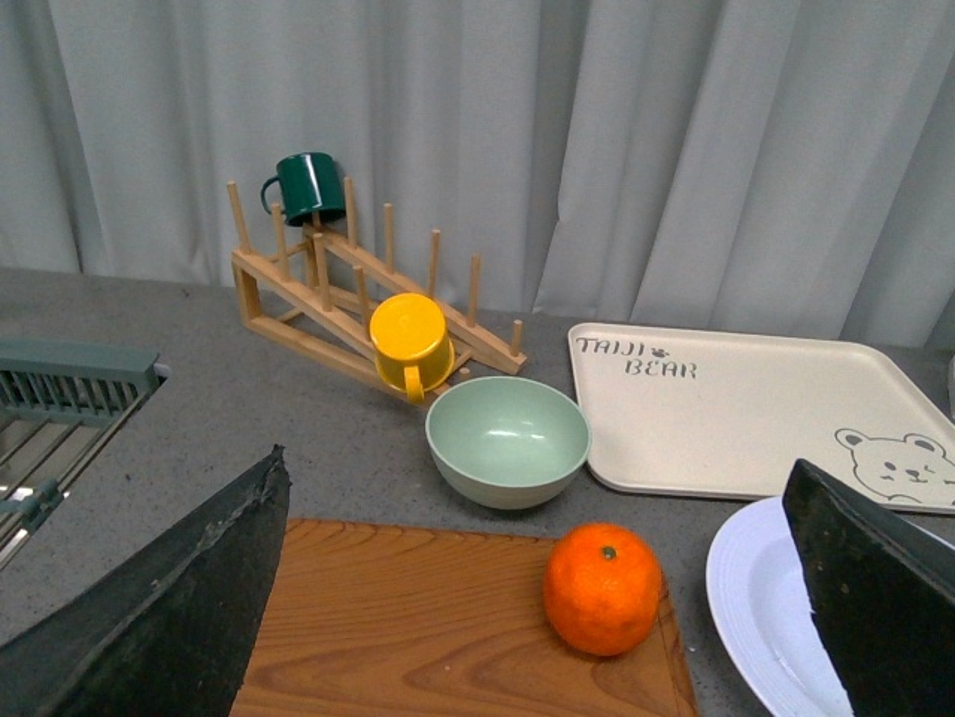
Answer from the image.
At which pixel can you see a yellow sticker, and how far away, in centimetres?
No yellow sticker in this image
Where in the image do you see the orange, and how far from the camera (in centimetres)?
<602, 587>, 35 cm
